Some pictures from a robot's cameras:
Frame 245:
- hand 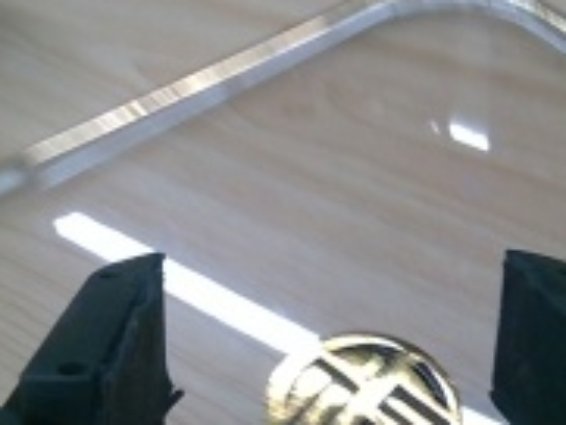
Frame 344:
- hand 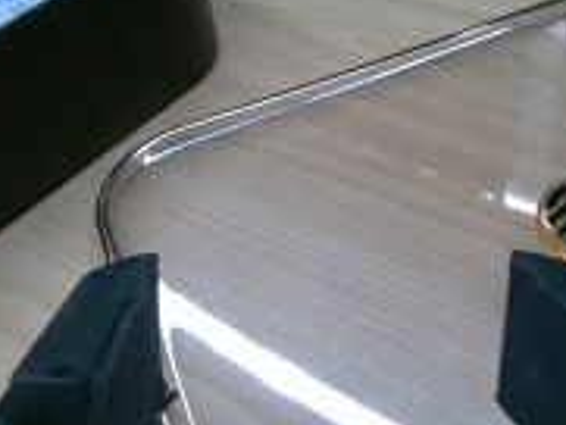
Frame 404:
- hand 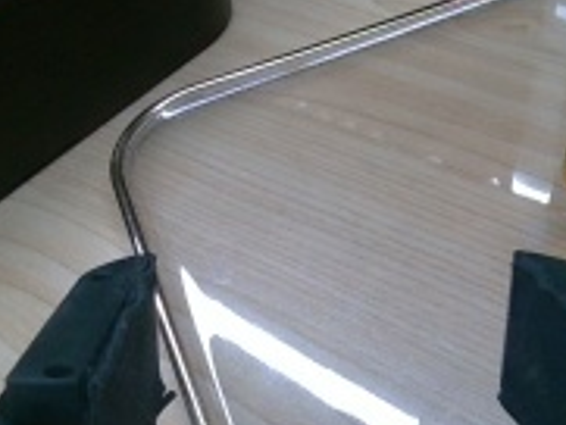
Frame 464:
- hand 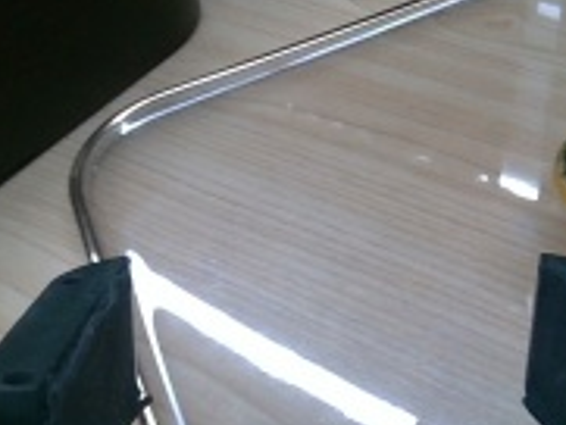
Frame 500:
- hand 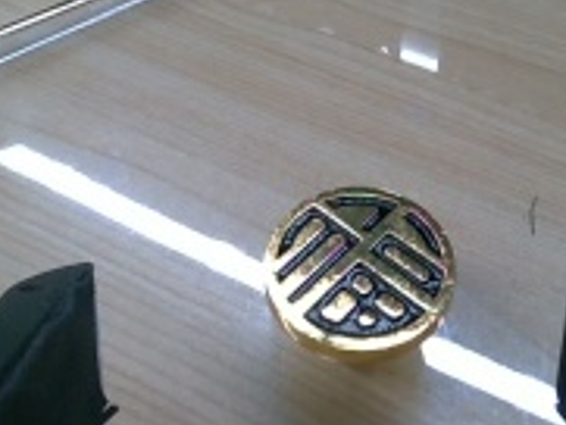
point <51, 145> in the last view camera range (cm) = 18
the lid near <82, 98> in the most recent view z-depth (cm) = 18
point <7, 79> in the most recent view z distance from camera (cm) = 19
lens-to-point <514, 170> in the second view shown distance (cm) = 23
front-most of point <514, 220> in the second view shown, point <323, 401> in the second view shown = point <323, 401> in the second view shown
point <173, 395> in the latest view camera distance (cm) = 14
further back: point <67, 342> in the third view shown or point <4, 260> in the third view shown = point <4, 260> in the third view shown
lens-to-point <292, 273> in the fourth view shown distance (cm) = 19
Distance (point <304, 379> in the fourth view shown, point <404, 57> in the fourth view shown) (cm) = 13
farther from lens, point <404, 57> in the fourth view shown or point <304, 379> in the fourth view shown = point <404, 57> in the fourth view shown
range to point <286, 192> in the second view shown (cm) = 24
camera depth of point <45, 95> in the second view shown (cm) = 23
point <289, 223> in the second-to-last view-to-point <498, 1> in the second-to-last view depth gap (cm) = 7
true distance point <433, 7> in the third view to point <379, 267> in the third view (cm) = 14
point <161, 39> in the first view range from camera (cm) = 24
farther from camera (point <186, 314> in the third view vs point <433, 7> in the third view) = point <433, 7> in the third view
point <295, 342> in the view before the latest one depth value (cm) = 17
